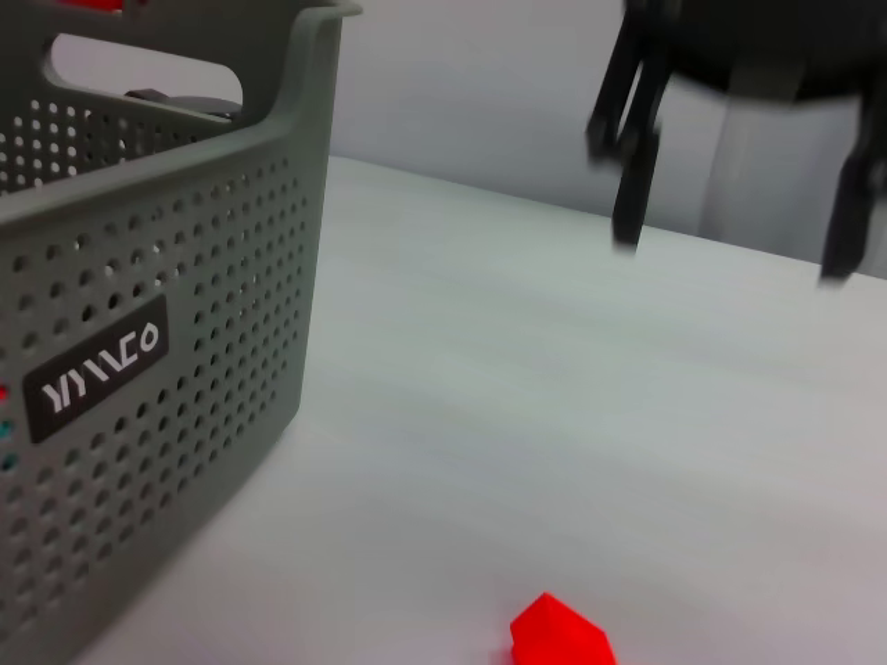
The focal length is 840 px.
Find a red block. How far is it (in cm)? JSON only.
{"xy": [552, 636], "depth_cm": 28.6}
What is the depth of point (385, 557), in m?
0.34
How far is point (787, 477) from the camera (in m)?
0.43
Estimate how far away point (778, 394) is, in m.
0.52
